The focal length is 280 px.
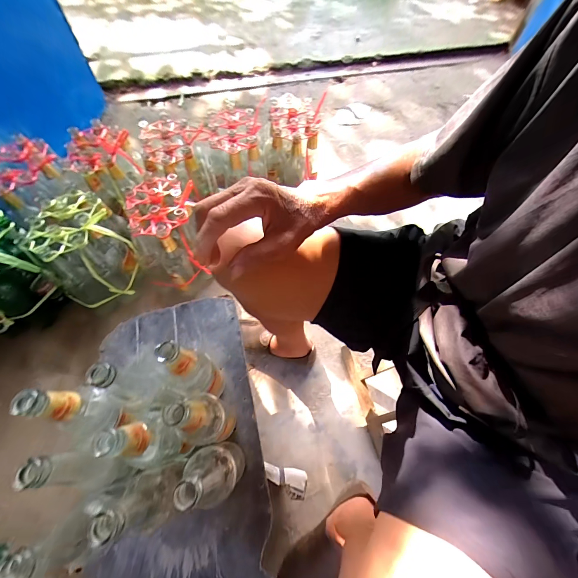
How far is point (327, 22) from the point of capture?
165.8 centimetres

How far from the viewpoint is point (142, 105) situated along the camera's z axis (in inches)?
55.81

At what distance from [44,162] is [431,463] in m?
1.200

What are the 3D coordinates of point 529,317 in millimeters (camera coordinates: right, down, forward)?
(210, 25, 247)

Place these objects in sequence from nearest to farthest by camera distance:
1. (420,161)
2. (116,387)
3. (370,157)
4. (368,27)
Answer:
(420,161) → (116,387) → (370,157) → (368,27)

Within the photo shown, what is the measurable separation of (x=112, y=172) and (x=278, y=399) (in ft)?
2.750

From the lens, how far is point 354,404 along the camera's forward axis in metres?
0.774

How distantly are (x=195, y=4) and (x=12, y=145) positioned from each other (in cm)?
178.9

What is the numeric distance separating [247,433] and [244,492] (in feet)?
0.299

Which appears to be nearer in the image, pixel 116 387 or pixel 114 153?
pixel 116 387

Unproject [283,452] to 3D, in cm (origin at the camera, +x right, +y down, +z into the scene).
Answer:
(-1.4, 41.7, 72.0)

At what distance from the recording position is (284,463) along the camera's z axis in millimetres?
707

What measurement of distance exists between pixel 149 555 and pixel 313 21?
2.274 m

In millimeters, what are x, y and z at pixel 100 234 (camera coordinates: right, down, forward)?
(-500, -144, 746)

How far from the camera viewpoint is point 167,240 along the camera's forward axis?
28.40 inches

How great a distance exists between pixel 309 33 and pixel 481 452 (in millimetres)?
2013

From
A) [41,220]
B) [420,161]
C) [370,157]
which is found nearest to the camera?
[420,161]

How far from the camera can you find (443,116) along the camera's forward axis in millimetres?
1508

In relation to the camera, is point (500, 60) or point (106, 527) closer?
point (106, 527)

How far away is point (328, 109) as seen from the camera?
1394 mm

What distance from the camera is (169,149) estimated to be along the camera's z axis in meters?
0.881

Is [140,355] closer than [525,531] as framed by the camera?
No

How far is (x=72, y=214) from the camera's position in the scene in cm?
73.7
